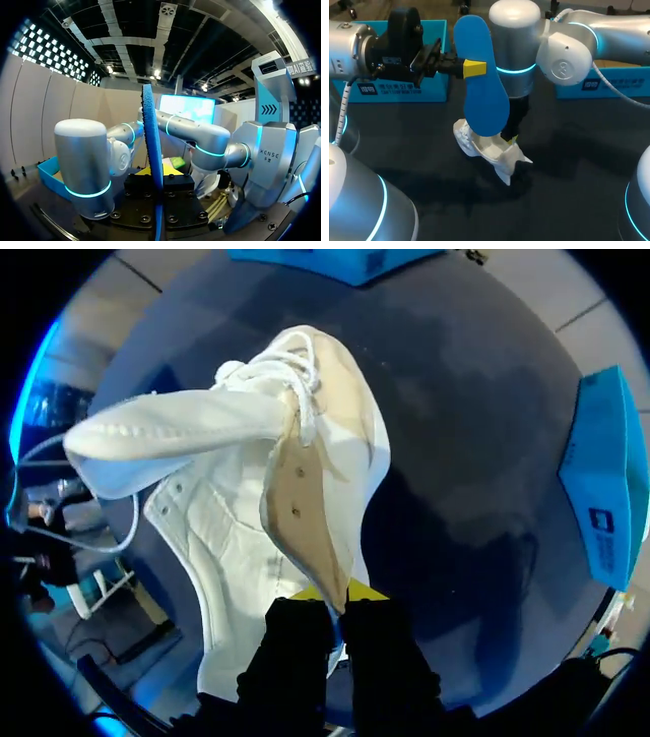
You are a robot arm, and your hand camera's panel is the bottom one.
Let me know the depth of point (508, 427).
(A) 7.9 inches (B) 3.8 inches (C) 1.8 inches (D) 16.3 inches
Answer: A
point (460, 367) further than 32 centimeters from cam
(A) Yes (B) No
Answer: B
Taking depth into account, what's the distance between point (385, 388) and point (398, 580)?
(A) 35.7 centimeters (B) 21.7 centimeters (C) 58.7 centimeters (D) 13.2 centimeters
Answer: B
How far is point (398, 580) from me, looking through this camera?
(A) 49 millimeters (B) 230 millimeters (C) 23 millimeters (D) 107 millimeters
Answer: B
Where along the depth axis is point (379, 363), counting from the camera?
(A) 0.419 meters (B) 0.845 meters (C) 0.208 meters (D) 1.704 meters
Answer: C
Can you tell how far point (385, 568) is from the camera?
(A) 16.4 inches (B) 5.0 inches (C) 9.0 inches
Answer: C
